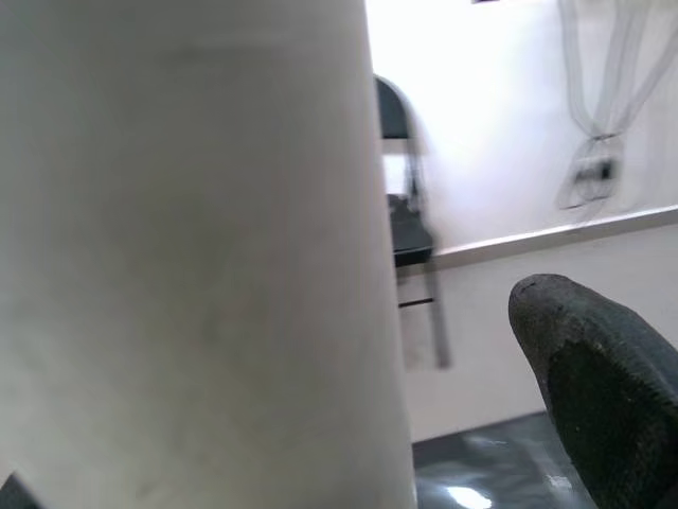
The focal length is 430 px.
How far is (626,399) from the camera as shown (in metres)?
0.066

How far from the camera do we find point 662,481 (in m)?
0.062

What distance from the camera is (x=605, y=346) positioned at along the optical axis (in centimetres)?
6.8

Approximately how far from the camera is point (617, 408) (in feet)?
0.223

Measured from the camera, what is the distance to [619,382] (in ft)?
0.219

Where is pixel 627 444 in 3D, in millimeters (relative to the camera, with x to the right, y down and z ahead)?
(44, 30, 67)

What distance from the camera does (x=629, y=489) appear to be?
66 mm

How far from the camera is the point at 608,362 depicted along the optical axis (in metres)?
0.067

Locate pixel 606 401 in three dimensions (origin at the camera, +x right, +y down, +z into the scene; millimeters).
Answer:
(42, 24, 69)

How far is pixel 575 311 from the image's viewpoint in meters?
0.076

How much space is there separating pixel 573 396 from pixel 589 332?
0.013 metres

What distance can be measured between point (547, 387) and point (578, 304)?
18 millimetres

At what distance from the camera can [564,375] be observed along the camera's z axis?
0.076 m

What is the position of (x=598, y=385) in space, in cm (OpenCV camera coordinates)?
(4.2, 2.2, 7.0)
